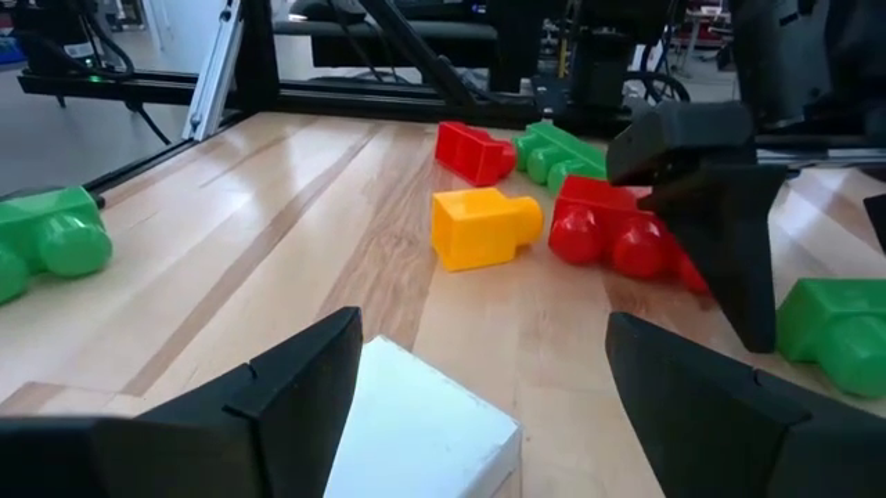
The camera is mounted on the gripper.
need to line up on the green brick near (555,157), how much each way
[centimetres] 6.8 to the right / 0.5 up
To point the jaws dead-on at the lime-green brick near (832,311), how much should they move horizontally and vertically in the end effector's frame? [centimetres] 13.5 to the right / 2.5 down
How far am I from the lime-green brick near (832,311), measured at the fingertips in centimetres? 14.8
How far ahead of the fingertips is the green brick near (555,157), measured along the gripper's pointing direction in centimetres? 22.8
